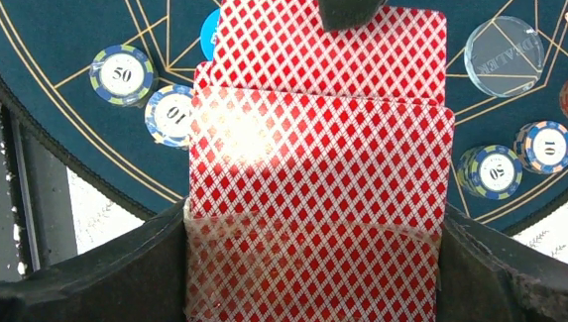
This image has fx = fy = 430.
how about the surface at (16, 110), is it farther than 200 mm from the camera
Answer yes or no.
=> yes
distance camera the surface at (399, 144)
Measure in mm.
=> The image puts the surface at (399, 144) at a depth of 104 mm.
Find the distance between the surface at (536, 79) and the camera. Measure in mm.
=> As far as I can tell, the surface at (536, 79) is 325 mm from the camera.
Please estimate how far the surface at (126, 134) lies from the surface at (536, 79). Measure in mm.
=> The segment joining the surface at (126, 134) and the surface at (536, 79) has a length of 316 mm.
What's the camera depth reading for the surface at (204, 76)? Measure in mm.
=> From the viewpoint of this photo, the surface at (204, 76) is 109 mm away.
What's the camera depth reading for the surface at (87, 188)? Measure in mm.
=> The surface at (87, 188) has a depth from the camera of 315 mm.
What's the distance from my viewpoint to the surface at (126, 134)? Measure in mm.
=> The surface at (126, 134) appears at a camera distance of 310 mm.
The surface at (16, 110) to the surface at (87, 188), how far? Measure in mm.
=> The 3D distance between the surface at (16, 110) and the surface at (87, 188) comes to 71 mm.
